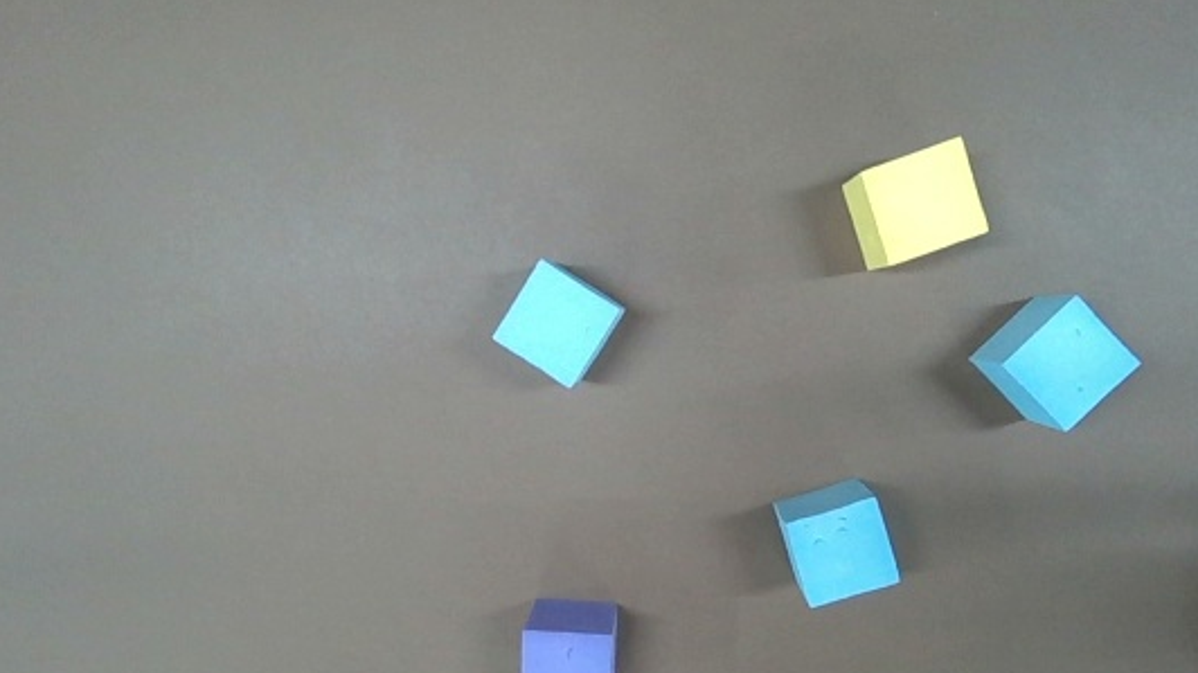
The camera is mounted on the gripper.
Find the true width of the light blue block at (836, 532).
About 64mm.

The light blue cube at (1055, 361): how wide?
About 73mm.

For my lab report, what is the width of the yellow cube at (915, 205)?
About 73mm.

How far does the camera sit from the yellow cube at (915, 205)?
About 524mm.

